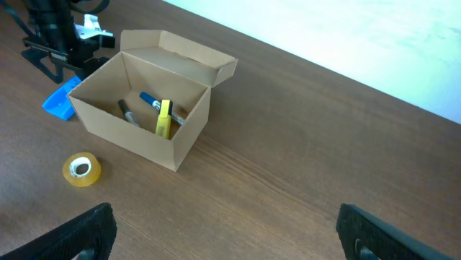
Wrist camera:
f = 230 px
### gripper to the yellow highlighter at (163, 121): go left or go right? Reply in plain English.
Hmm, left.

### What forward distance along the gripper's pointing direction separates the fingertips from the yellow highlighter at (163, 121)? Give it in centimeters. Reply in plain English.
About 34.0 centimetres, forward only.

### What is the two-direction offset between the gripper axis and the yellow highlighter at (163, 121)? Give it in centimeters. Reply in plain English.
You'd move 12.6 centimetres left and 10.2 centimetres down.

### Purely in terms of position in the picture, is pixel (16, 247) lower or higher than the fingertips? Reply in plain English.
Pixel (16, 247) is lower in the picture.

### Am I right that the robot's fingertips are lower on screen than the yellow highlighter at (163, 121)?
Yes.

